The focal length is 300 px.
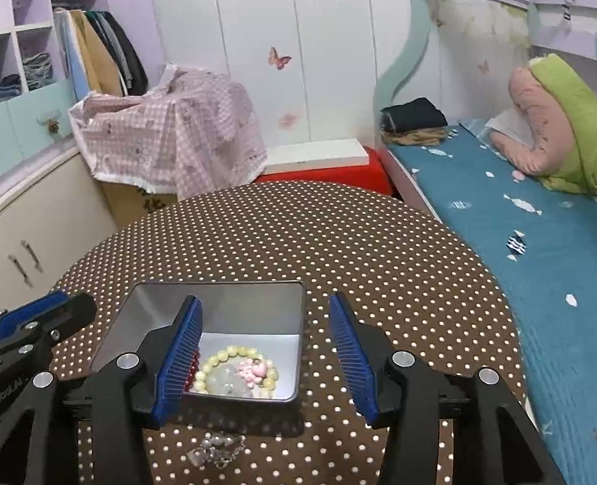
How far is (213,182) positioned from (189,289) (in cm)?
86.7

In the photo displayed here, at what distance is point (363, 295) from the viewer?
288 millimetres

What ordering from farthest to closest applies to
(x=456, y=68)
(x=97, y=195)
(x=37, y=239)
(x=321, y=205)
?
(x=456, y=68) → (x=97, y=195) → (x=37, y=239) → (x=321, y=205)

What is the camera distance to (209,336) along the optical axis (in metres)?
0.260

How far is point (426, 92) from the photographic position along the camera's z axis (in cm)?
147.2

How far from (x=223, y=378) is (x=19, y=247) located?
2.810ft

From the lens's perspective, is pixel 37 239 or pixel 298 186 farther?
pixel 37 239

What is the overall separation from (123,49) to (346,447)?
67.07 inches

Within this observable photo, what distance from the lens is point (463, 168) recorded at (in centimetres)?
113.7

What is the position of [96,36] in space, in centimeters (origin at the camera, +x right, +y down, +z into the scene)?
(-88.3, -94.1, 88.9)

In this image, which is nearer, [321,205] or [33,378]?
[33,378]

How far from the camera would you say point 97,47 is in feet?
2.971

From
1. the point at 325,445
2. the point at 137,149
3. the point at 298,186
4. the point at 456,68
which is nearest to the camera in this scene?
the point at 325,445

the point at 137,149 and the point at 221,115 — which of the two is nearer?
the point at 137,149

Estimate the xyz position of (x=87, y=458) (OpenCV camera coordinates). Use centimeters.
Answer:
(-16.4, 18.2, 15.1)

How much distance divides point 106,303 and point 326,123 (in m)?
1.566

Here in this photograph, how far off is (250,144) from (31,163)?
1005 millimetres

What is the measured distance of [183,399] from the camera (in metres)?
0.149

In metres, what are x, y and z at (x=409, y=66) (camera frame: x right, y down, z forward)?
(0.642, -0.952, 1.373)

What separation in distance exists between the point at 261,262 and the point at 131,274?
173 mm

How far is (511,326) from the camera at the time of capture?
22.5 centimetres

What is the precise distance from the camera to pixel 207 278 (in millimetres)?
332

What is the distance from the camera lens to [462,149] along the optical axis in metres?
1.298
